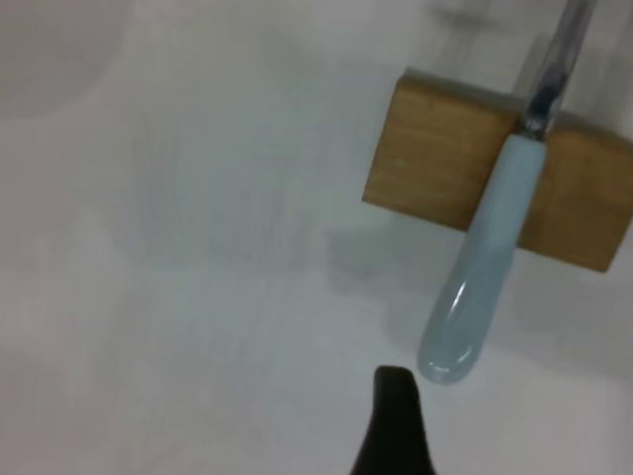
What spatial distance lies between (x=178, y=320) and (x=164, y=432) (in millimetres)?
47

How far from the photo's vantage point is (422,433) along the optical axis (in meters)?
0.098

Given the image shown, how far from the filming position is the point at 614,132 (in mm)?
175

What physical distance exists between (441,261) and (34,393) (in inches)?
6.37

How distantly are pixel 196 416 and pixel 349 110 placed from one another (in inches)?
4.90

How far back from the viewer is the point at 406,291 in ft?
0.651

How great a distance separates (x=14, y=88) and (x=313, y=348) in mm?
131

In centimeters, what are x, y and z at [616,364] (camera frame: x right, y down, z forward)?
(9.4, 4.0, 19.4)

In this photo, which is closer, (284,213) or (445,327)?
(445,327)

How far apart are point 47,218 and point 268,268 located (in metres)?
0.079

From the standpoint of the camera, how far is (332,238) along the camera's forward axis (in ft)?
0.648

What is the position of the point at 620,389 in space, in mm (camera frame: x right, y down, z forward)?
(96, 48, 196)

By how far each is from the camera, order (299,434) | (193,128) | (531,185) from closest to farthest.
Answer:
(531,185), (193,128), (299,434)

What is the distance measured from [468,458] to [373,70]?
13.4cm

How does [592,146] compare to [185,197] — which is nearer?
[592,146]

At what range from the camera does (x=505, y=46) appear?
0.174m

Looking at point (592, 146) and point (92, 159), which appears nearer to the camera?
point (592, 146)

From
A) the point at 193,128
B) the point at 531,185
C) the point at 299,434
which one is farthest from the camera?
the point at 299,434

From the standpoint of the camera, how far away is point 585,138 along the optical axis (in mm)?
153

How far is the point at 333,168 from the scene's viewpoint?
0.191 meters

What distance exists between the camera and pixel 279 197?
19.7cm

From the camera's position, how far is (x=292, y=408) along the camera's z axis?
218 mm

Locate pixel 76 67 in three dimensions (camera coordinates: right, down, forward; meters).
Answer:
(-0.076, -0.054, 0.195)
